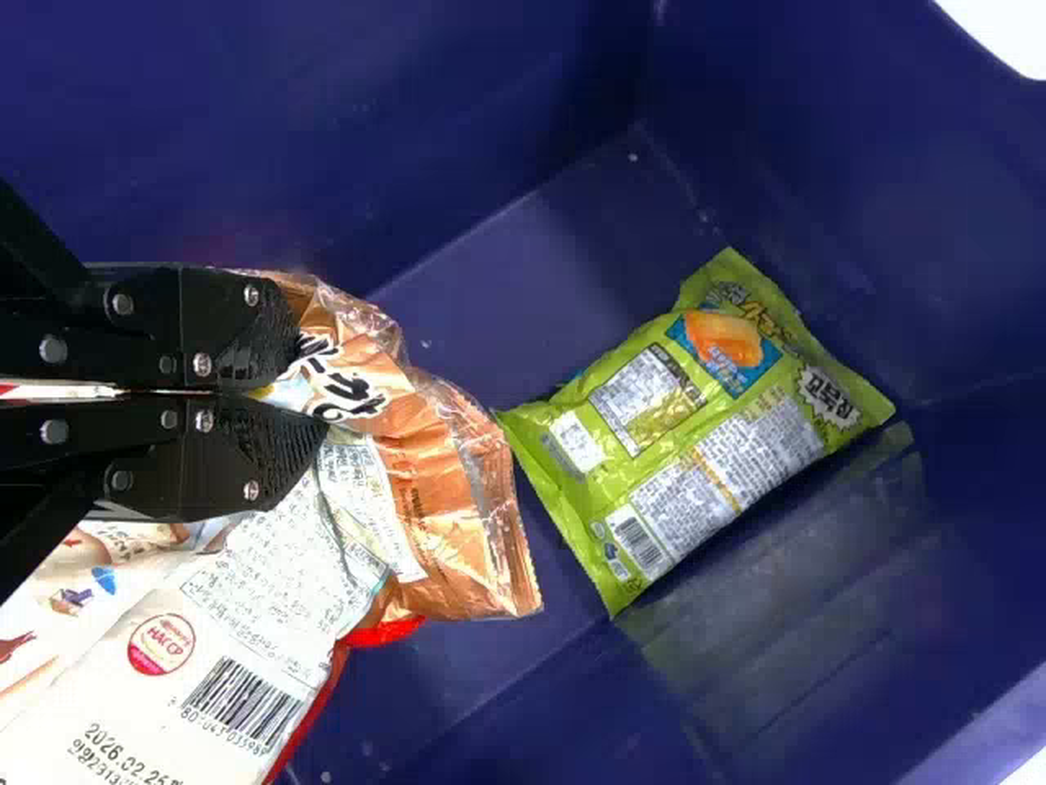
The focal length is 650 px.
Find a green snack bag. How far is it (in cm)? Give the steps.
Pixel: (703, 426)
Edge pixels: (551, 518), (808, 332)
Apparent size = √((808 − 551)² + (518 − 332)²) = 317 px
True size ≈ 13.7 cm
Depth = focal length × true size ÷ apparent size = 650 × 13.7 ÷ 317 = 28.1 cm
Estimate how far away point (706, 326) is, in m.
0.27
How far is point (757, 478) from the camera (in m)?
0.26
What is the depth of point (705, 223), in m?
0.30
